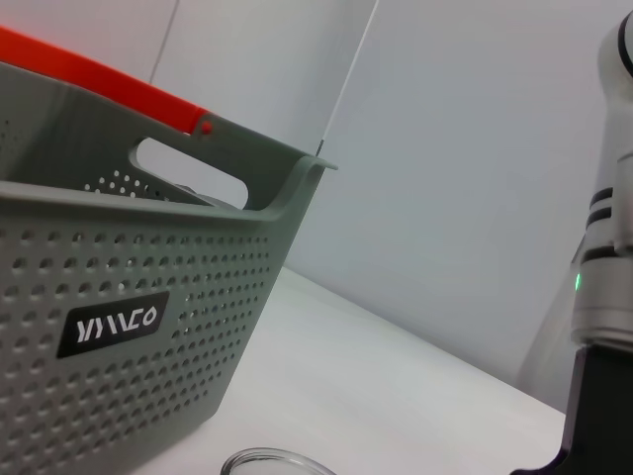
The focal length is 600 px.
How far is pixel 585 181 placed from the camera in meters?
0.80

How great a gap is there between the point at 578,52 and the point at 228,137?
1.838ft

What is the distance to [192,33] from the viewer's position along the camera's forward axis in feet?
1.94

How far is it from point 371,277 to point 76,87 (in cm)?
53.1

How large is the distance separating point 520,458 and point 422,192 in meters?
0.41

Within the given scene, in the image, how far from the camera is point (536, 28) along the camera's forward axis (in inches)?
31.76

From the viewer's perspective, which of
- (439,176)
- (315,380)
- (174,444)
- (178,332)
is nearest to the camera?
(178,332)

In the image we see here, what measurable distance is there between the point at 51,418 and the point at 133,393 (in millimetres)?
48

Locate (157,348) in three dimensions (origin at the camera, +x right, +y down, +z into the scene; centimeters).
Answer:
(-7.3, 5.2, 29.1)

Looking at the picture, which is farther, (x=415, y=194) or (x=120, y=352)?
(x=415, y=194)

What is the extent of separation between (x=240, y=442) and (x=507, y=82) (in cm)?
63.1

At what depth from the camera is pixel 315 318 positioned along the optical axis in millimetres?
729

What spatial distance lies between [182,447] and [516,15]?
71.3cm

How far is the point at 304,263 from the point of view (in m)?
0.93

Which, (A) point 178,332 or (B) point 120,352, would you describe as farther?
(A) point 178,332

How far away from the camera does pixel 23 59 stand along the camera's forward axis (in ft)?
1.45

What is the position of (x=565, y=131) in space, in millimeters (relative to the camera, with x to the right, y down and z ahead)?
(336, -145, 800)

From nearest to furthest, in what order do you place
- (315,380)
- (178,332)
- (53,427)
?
1. (53,427)
2. (178,332)
3. (315,380)

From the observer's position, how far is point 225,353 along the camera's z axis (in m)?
0.36

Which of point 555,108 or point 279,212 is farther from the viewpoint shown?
point 555,108

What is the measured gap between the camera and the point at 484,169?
83.6 centimetres

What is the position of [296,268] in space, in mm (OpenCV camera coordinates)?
(-21, 43, 940)

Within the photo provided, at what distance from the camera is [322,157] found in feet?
3.01
